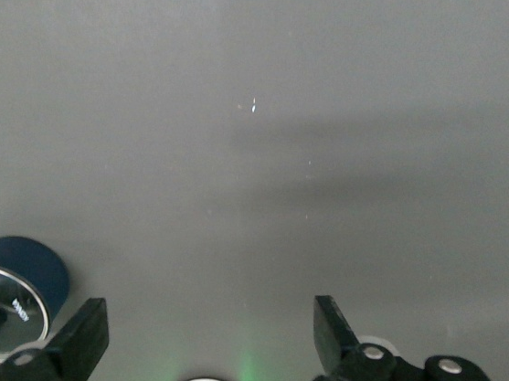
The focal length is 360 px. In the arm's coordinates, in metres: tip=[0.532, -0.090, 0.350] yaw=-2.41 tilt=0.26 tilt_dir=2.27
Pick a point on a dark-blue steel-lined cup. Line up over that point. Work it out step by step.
Dark-blue steel-lined cup: pixel (7, 282)
Going straight down, the gripper lands at: (228, 145)
Gap right in the image ≈ -0.301 m
Gap up in the image ≈ -0.165 m
Image right, in the arm's axes = (cos(yaw), sin(yaw)) = (cos(-2.41), sin(-2.41)) = (-0.744, -0.668)
Image up, in the arm's axes = (-sin(yaw), cos(yaw)) = (0.668, -0.744)
Move = gap right × image right + gap up × image up = -0.301 × (-0.744, -0.668) + (-0.165) × (0.668, -0.744) = (0.114, 0.324) m
Target = tip + move = (0.532, -0.090) + (0.114, 0.324) = (0.646, 0.234) m
Length of the move = √(0.114² + 0.324²) = 0.343 m
Lined up already (within 0.02 m)? 0.343 ≥ 0.02, so no
